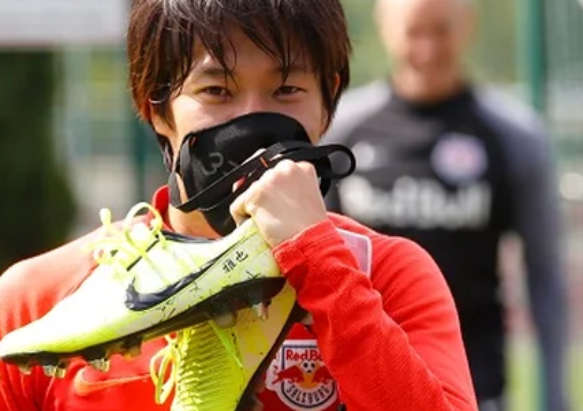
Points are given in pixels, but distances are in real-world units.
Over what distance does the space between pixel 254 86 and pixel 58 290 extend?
0.44 metres

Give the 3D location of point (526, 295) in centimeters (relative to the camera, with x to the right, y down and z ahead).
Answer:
(72, 28, 1048)

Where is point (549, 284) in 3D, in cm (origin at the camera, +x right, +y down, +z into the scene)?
(77, 24, 1017)

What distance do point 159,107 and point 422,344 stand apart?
1.49 feet

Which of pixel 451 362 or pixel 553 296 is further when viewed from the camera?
pixel 553 296

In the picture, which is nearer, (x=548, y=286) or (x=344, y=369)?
(x=344, y=369)

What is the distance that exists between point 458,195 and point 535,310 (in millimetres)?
881

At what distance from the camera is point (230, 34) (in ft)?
12.9

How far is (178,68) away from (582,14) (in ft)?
31.5

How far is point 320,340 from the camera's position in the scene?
3710 mm

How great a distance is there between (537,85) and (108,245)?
934cm

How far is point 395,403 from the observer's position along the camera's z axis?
3676 millimetres

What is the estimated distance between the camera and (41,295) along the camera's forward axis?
420cm

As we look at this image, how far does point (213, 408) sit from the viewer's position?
3786 millimetres

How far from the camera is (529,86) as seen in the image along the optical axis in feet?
43.7

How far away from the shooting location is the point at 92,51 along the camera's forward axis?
12.8 m

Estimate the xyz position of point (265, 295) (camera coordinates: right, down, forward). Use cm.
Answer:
(-3, 10, 375)

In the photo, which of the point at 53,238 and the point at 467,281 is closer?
the point at 467,281

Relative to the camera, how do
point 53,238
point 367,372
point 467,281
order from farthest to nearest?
point 53,238, point 467,281, point 367,372

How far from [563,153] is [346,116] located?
4121mm

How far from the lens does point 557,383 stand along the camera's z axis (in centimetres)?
1022

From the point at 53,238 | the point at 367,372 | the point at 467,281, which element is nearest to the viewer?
the point at 367,372

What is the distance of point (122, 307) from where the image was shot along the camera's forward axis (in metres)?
3.70
